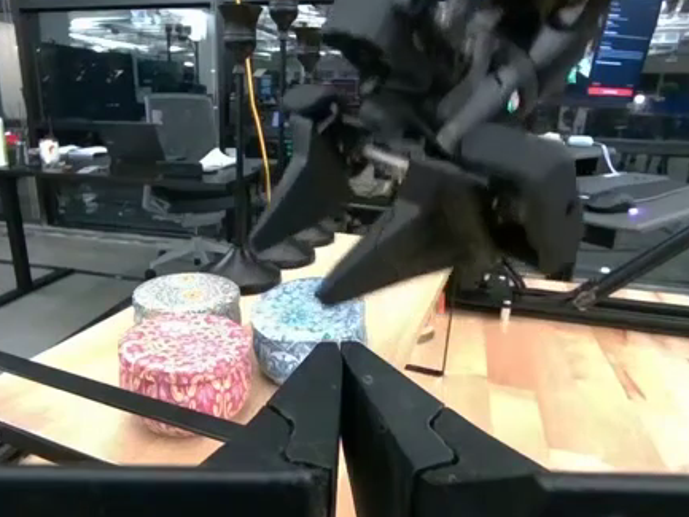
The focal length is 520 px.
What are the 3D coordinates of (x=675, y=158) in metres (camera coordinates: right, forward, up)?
(2.041, 3.440, 0.619)

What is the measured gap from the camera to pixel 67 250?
3.348 m

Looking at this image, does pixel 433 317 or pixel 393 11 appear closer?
pixel 393 11

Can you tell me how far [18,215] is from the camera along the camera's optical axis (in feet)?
8.282

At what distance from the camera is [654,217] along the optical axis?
3.722 ft

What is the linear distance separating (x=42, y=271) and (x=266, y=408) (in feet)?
11.236

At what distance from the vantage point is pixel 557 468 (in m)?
0.455

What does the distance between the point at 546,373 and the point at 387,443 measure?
1.964ft

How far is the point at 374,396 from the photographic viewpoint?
3.08 inches

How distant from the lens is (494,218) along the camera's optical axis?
24.0 cm

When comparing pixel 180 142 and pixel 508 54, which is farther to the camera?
pixel 180 142

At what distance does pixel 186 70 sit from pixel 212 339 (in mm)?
3666

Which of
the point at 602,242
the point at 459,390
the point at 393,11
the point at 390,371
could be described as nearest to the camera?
the point at 390,371

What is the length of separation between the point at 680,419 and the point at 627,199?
2.505 feet

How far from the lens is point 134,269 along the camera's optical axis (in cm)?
310.0

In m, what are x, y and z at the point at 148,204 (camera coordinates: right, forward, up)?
(-0.928, 2.360, 0.256)

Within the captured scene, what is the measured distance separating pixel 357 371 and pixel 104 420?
0.616 feet

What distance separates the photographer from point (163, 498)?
0.033m

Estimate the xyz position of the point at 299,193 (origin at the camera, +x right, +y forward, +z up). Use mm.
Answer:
(-26, 291, 37)

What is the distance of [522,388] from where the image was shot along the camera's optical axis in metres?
0.575

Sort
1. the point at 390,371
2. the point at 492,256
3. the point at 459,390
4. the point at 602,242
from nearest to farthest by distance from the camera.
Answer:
the point at 390,371 < the point at 492,256 < the point at 459,390 < the point at 602,242

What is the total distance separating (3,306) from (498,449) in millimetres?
3014

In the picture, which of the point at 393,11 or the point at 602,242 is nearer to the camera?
the point at 393,11
